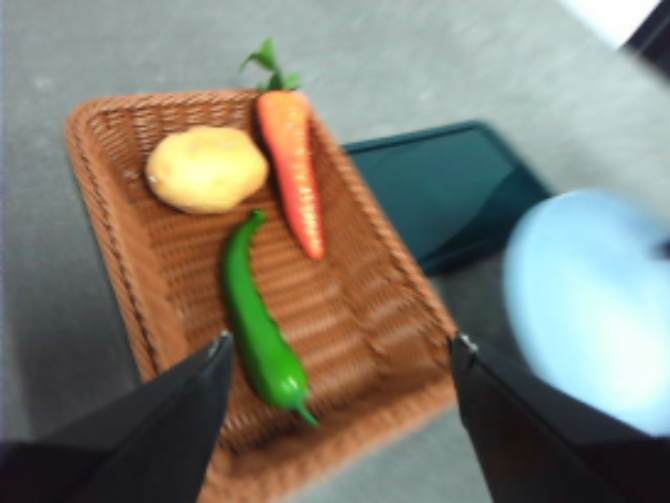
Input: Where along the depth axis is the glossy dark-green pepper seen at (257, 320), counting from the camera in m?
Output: 0.315
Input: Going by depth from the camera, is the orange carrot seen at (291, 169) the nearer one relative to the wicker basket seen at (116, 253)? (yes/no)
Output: no
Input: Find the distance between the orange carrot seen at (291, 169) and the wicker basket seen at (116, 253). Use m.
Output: 0.146
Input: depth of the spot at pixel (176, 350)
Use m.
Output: 0.288
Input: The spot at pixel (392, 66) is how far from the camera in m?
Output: 0.609
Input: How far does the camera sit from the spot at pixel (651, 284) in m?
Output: 0.386
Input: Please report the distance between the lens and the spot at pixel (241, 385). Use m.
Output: 0.314
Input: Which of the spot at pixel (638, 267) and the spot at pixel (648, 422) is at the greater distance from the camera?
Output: spot at pixel (638, 267)
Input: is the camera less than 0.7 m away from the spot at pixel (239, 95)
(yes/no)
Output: yes
